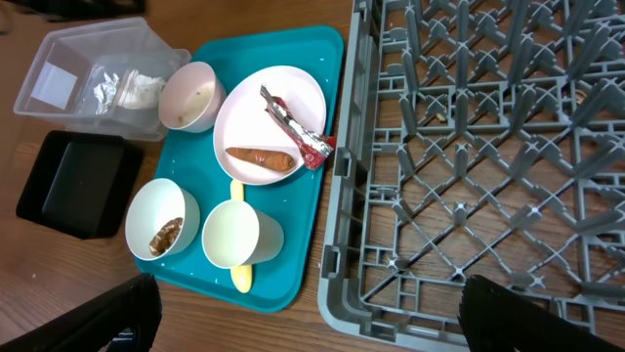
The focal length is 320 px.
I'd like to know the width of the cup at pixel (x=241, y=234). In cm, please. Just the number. 9.4
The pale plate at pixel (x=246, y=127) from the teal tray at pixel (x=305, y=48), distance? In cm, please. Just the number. 15.4
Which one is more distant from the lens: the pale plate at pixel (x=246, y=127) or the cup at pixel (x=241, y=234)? pale plate
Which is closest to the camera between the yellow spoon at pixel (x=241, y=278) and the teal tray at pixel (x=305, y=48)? yellow spoon
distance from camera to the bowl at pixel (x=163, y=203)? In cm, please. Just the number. 50.1
